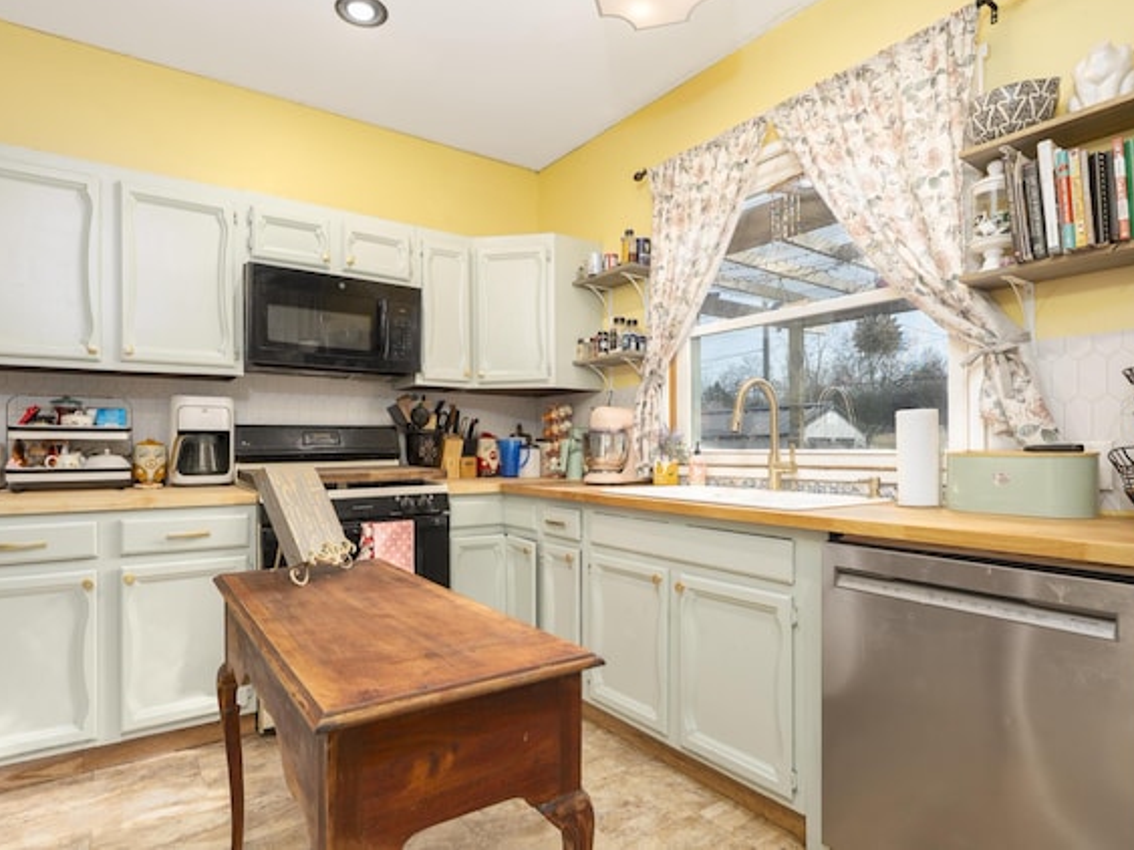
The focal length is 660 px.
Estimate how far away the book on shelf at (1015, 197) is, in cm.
181.7
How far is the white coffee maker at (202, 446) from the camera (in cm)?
280.3
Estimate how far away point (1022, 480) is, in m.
1.703
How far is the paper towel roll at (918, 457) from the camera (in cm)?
198.0
